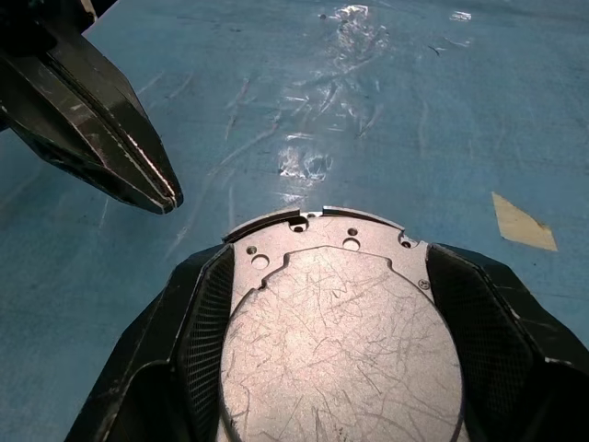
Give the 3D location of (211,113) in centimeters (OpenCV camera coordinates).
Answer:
(-4.3, -5.9, 19.9)

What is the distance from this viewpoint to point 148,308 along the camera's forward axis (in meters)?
0.071

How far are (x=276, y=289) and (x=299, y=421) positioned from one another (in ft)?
0.100

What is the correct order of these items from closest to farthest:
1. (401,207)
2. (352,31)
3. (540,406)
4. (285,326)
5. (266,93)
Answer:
1. (540,406)
2. (285,326)
3. (401,207)
4. (266,93)
5. (352,31)

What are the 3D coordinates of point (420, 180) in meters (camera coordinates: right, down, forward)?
(0.063, -0.020, 0.176)

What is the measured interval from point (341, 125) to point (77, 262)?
0.141 m

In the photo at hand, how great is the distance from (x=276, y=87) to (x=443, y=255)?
0.158 metres

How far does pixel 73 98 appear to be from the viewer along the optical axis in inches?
3.73

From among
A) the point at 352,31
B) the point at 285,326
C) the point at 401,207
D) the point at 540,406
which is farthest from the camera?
the point at 352,31

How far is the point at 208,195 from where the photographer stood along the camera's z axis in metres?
0.164

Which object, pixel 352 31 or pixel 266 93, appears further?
pixel 352 31

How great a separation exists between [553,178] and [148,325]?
0.662ft

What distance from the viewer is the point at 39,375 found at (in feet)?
0.380

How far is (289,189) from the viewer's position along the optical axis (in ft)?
0.557

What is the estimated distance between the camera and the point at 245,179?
171mm

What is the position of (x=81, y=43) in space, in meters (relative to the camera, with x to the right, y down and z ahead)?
(-0.059, -0.051, 0.102)

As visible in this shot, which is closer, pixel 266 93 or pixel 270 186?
pixel 270 186

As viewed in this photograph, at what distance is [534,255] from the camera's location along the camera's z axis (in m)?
0.155

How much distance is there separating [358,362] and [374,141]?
0.450ft

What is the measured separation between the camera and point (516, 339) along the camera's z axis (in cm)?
6.3

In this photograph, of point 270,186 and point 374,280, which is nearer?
point 374,280

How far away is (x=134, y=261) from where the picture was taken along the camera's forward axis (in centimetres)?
14.1
